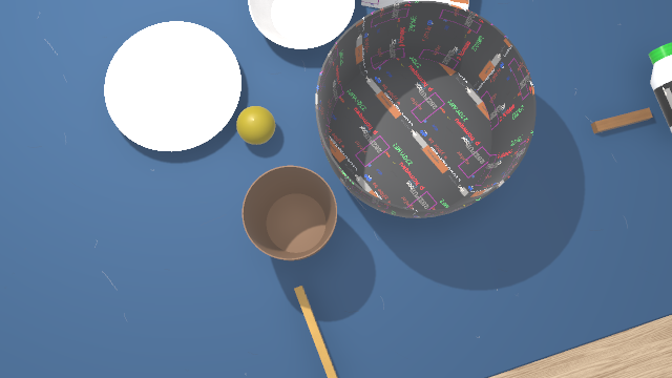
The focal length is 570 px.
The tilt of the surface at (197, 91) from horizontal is 0 degrees.
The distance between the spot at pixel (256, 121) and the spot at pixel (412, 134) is 176 millimetres.
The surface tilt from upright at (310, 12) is 90 degrees.
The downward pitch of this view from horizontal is 80 degrees.
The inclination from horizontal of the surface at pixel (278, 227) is 0 degrees.
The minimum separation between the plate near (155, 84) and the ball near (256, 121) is 8 millimetres.
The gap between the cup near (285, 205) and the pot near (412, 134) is 15 millimetres.
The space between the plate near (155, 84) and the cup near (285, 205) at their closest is 90 millimetres.
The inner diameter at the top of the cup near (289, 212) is 89 millimetres.
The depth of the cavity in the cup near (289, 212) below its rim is 88 millimetres.
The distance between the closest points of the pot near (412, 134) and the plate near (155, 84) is 97 millimetres.
